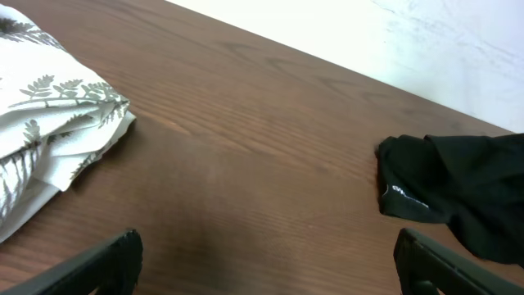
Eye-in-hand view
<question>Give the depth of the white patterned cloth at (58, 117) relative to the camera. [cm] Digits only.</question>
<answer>15.8</answer>
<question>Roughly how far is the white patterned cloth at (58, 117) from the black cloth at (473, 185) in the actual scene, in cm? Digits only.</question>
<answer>43.0</answer>
